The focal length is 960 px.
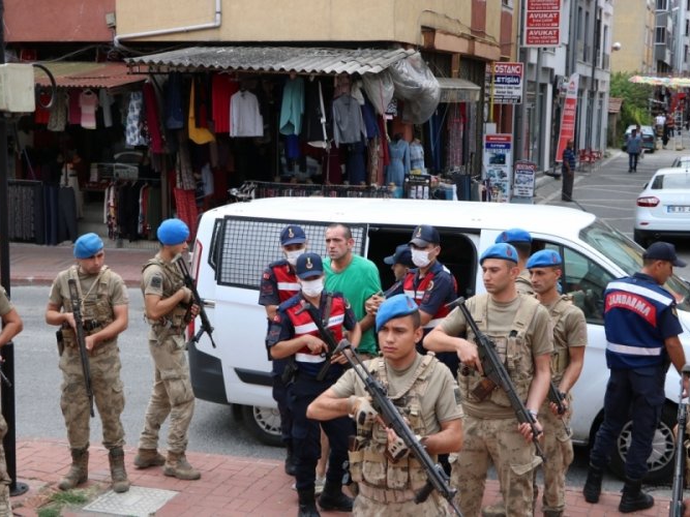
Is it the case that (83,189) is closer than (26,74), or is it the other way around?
(26,74)

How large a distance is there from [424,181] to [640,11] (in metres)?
52.8

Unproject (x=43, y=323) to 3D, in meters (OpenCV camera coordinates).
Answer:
(-3.92, 0.84, 12.55)

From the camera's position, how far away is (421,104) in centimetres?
1724

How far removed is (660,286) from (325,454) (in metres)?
2.60

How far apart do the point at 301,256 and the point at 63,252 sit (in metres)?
12.4

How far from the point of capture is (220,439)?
8090 millimetres

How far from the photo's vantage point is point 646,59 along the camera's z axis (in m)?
68.0

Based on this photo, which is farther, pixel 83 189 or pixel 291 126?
pixel 83 189

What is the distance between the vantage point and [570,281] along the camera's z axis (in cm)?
709

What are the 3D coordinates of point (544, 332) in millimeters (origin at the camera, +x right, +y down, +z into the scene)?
(1108, 411, 5294)

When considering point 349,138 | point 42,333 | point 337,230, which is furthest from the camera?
point 349,138

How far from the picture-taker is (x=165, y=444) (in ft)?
26.4

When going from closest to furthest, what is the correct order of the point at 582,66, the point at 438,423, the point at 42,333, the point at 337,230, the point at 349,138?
1. the point at 438,423
2. the point at 337,230
3. the point at 42,333
4. the point at 349,138
5. the point at 582,66

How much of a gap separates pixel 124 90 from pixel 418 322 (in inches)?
525

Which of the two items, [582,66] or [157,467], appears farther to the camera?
[582,66]

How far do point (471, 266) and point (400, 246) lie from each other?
630 mm

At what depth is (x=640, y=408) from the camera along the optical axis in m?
6.26

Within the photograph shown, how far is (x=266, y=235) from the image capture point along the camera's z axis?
7571mm

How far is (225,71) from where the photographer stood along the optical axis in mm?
15153

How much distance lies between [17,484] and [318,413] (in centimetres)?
323

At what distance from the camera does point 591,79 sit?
44.7 metres

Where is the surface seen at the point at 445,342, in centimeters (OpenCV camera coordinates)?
(55, 46, 526)
